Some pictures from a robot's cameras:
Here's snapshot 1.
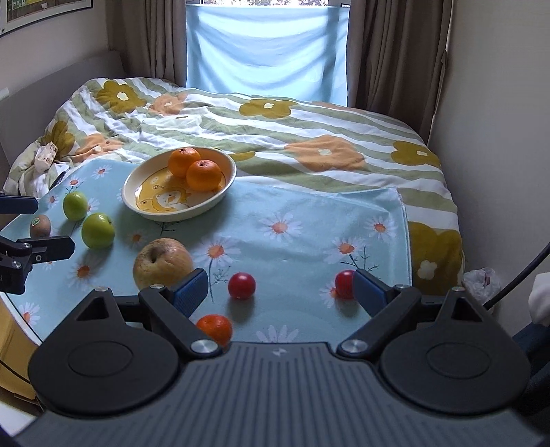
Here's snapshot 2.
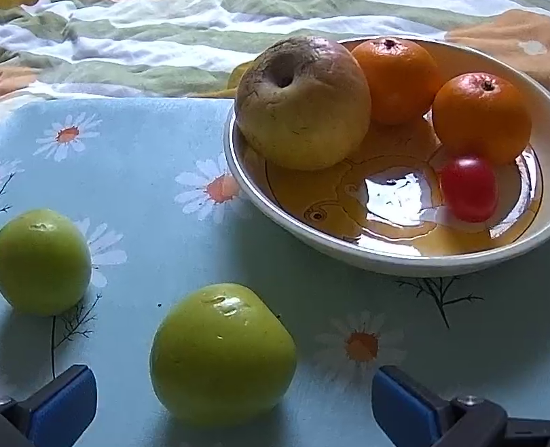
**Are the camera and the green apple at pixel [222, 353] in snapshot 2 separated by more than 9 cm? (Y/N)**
Y

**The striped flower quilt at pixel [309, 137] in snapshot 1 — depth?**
It's roughly 98.9 cm from the lens.

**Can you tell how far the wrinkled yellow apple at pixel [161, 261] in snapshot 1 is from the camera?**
Roughly 24.0 cm from the viewpoint.

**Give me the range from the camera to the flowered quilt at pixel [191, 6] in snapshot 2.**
Somewhere near 92.0 cm.

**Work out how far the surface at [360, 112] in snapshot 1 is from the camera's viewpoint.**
About 119.8 cm.

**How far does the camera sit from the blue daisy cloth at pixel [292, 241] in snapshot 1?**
Approximately 35.1 cm.

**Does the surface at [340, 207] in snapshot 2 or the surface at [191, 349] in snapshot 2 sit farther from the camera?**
That's the surface at [340, 207] in snapshot 2.

